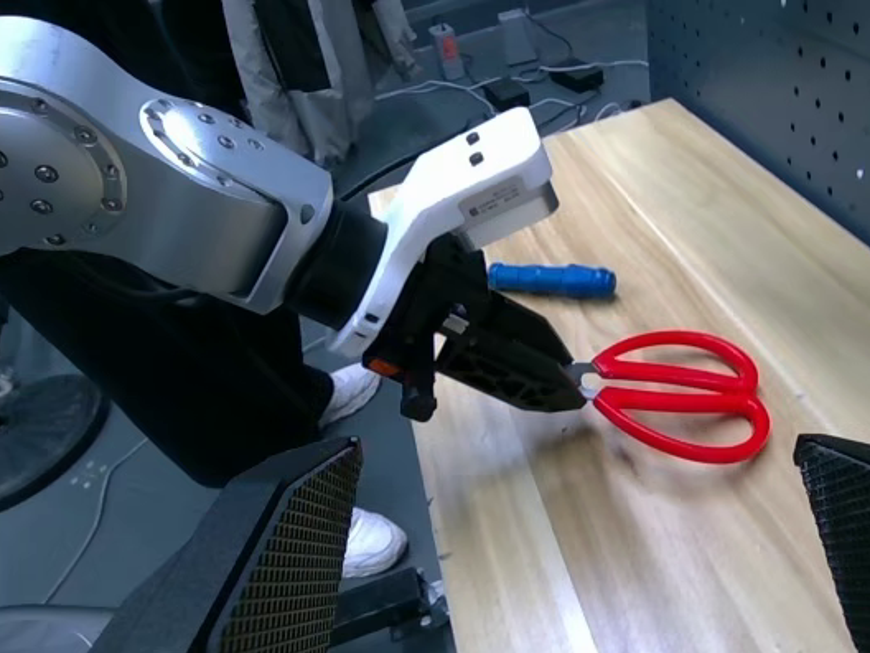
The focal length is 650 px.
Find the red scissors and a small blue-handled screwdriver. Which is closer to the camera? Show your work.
Red scissors: at (729, 394), depth ≈ 32.5 cm
Small blue-handled screwdriver: at (575, 281), depth ≈ 40.9 cm
Compare the depths: 32.5 < 40.9
Answer: red scissors
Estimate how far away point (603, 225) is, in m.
0.47
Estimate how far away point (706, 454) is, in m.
0.30
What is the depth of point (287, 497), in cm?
7.5
